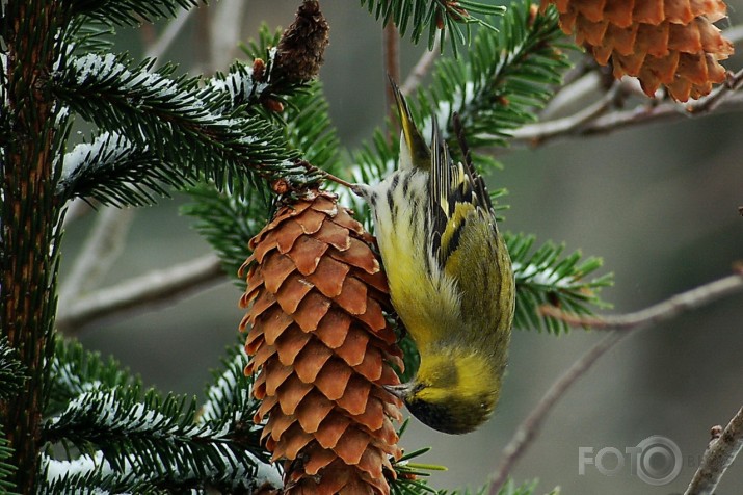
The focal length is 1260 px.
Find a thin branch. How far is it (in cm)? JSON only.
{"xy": [141, 293], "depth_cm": 57.1}
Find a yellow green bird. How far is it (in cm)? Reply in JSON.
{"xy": [445, 278], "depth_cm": 47.1}
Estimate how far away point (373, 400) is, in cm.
33.7
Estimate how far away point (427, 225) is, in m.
0.50
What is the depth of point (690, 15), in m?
0.31
